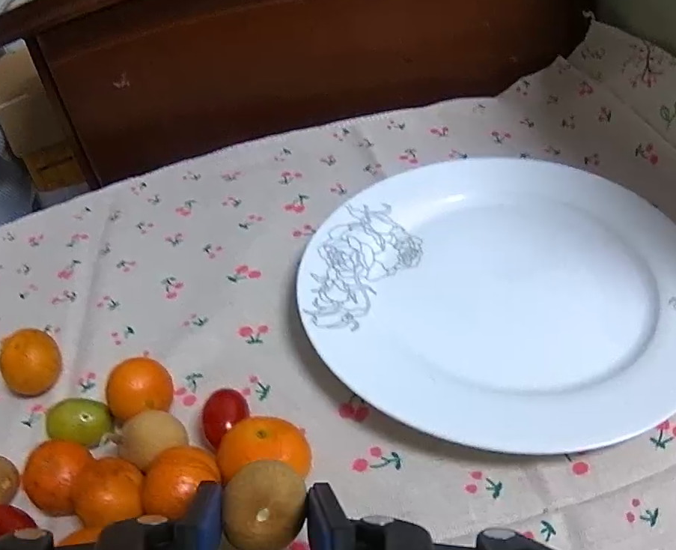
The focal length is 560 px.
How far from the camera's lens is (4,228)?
0.40 meters

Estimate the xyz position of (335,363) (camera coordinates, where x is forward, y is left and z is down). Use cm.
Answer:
(22.4, 0.1, 3.5)

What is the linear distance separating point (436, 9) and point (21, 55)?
620mm

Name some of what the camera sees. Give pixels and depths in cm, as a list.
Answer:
- white plate (606, 401): 19.5 cm
- brown round fruit (266, 506): 13.0 cm

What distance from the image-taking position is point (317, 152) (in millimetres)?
395

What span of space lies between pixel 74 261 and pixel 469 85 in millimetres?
331

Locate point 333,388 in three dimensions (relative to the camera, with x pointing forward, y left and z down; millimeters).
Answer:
(232, 2, 48)

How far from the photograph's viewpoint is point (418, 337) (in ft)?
0.80

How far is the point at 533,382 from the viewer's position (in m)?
0.22

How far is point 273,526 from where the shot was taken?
12.8 cm

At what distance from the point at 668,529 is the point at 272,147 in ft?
1.16

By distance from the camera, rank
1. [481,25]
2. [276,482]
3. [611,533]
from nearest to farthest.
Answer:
1. [276,482]
2. [611,533]
3. [481,25]

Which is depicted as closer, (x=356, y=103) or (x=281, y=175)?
(x=281, y=175)

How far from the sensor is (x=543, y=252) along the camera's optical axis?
0.912ft

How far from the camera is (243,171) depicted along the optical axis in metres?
0.39

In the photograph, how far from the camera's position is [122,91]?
1.408 ft

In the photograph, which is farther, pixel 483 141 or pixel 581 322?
pixel 483 141

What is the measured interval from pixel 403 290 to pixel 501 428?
9.4 centimetres
